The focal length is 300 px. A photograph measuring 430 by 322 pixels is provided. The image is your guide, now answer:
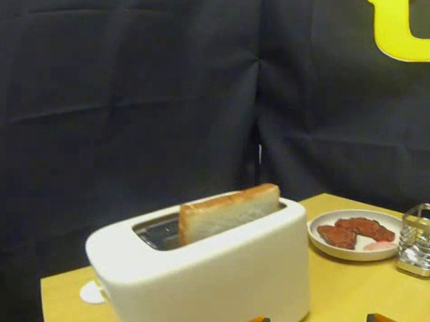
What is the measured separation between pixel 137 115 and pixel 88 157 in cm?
20.7

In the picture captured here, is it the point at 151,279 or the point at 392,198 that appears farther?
the point at 392,198

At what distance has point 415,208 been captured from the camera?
404 millimetres

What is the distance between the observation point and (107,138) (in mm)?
863

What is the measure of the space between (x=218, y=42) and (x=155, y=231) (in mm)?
922

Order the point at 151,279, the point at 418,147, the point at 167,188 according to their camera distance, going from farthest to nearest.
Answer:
the point at 167,188, the point at 418,147, the point at 151,279

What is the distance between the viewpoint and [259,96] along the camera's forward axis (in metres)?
1.13

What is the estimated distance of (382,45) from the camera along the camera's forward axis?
69.8 cm

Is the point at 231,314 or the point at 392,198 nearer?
the point at 231,314

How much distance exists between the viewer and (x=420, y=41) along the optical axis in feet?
1.97

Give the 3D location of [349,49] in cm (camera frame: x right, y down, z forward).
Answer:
(37.1, -40.7, 79.1)

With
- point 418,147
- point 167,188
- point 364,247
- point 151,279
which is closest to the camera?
point 151,279

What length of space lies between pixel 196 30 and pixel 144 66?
239 mm

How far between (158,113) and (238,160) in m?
0.37

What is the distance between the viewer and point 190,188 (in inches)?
40.11

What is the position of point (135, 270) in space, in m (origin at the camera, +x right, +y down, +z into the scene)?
(-0.062, 0.084, 0.196)

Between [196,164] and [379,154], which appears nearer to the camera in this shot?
[379,154]

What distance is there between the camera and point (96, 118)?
0.84 m

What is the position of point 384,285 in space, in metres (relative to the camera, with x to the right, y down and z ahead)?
(0.242, 0.212, 0.352)

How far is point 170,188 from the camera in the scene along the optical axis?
38.70 inches

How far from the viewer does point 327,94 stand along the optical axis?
871mm

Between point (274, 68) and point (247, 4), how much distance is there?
0.34 meters

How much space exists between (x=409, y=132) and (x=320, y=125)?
30.3cm
